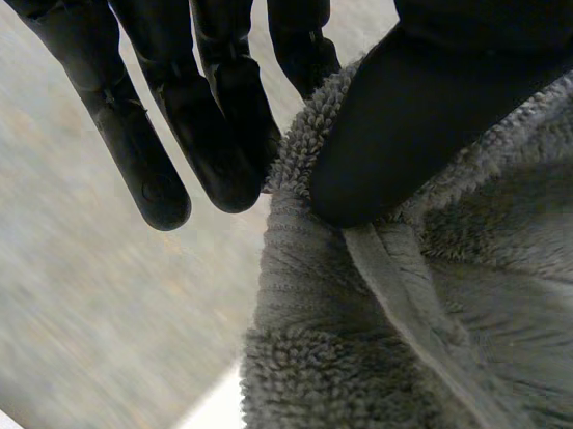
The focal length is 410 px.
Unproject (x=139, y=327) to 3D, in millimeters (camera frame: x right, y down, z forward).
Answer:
(-206, 160, 566)

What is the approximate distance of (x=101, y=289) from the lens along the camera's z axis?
554 mm

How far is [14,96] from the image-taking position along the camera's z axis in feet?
1.738

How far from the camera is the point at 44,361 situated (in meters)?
0.533

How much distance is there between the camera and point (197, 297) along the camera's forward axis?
1.929 feet

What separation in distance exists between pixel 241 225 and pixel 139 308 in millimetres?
185

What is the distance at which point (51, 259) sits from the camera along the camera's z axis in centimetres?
53.8

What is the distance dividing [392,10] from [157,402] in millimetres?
720

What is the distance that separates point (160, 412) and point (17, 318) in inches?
9.13

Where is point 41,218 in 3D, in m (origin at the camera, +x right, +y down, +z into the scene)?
(-0.327, 0.005, 0.535)

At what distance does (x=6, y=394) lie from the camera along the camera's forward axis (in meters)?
0.521

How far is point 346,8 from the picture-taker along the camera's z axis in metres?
0.662

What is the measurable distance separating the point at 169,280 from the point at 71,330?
0.144 metres

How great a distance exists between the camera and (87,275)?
1.802 feet

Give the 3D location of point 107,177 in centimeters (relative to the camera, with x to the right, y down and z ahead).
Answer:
(-24.7, -5.1, 55.9)

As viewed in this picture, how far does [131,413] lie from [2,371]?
0.175 meters

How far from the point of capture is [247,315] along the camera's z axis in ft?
1.990
